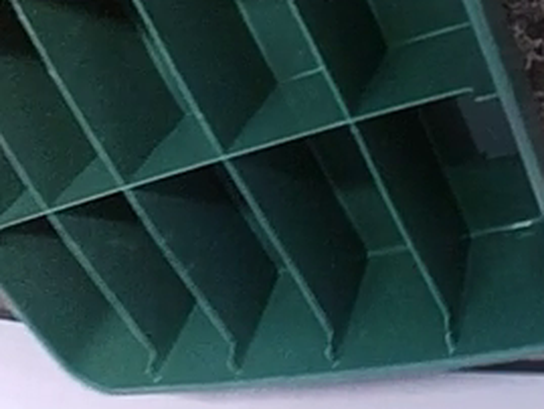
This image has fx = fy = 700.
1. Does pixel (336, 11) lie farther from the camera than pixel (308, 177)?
No.
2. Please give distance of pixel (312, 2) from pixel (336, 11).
0.8 in.
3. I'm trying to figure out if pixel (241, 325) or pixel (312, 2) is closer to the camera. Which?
Pixel (312, 2).
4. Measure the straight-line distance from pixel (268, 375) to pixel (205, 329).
2.6 in.
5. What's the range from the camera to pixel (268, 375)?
13.3 in.
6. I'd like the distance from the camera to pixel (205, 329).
15.5 in.
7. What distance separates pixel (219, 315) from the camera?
13.8 in.
